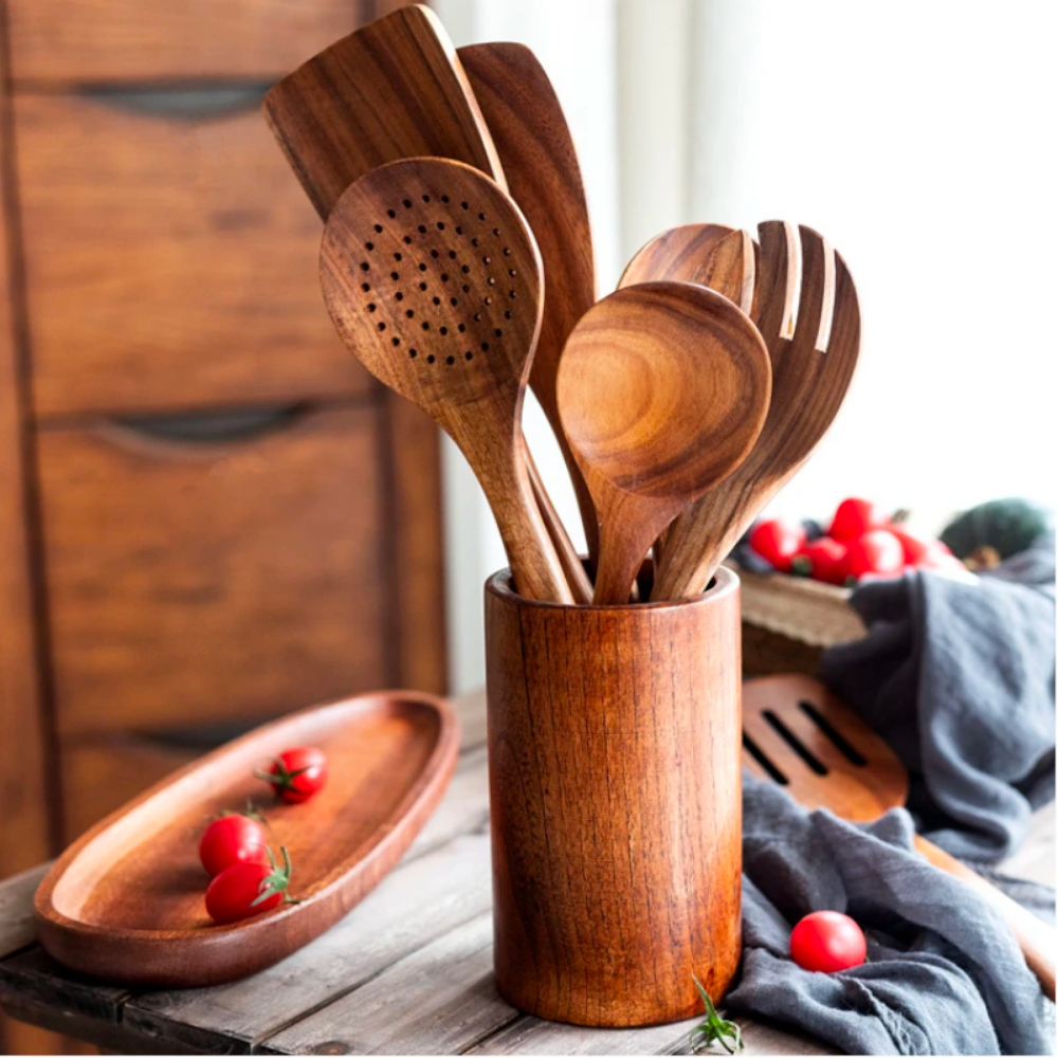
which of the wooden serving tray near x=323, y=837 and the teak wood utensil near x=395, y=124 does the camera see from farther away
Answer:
Looks like the wooden serving tray.
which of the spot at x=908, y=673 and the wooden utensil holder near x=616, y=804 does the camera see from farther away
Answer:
Looks like the spot at x=908, y=673.
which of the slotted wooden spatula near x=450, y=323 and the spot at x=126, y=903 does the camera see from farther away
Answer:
Looks like the spot at x=126, y=903.
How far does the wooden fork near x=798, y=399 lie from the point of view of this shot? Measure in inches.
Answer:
That's 34.2 in.
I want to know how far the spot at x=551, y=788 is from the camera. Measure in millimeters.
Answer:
Looks like 857 mm.
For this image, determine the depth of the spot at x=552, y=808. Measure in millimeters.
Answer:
The camera is 858 mm from the spot at x=552, y=808.
